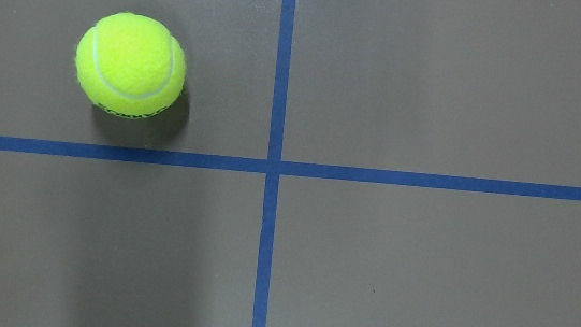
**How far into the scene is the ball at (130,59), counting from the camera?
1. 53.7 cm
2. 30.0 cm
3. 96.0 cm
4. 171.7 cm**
2

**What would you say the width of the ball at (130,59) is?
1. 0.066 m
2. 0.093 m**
1

